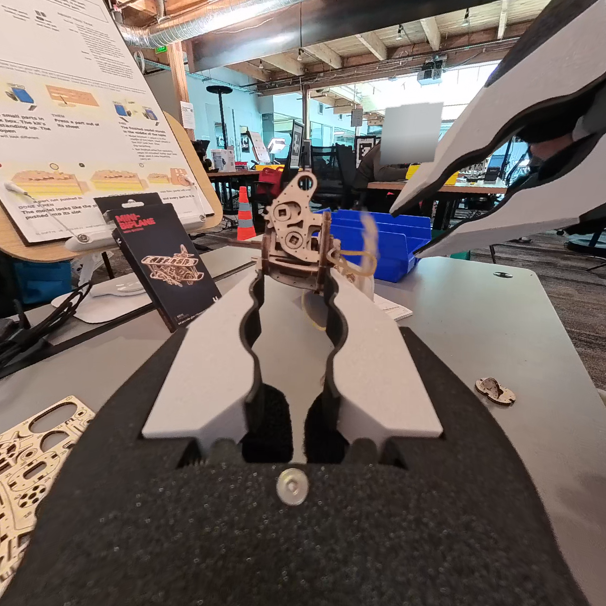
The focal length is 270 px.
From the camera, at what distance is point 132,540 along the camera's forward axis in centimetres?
4.3

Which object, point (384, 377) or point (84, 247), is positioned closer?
point (384, 377)

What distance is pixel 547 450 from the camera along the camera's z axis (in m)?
0.233

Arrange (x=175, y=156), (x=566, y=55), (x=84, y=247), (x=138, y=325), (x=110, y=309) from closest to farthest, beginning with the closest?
(x=566, y=55), (x=84, y=247), (x=138, y=325), (x=110, y=309), (x=175, y=156)

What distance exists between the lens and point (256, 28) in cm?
404.3

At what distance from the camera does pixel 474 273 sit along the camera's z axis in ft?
1.995

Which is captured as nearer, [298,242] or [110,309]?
[298,242]

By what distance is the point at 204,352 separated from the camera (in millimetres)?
84

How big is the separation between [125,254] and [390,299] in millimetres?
423

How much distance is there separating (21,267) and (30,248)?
6.602 ft

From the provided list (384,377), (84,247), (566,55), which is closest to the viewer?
(384,377)

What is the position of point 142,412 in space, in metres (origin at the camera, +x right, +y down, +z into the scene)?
(-0.040, 0.027, 0.066)

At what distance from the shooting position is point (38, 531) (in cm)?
4.6

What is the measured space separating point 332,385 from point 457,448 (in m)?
0.031

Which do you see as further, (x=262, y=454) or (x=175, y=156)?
(x=175, y=156)

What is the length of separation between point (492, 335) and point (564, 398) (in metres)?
0.114

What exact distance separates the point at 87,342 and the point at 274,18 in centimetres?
548.8

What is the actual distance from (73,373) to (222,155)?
9.999ft

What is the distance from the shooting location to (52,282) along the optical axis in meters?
1.762

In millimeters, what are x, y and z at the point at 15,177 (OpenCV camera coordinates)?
(-349, -153, 316)

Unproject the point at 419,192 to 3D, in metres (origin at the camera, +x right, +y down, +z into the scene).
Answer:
(0.060, -0.057, 0.140)

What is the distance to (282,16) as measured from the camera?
12.494 feet

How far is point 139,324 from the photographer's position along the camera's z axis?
1.333ft
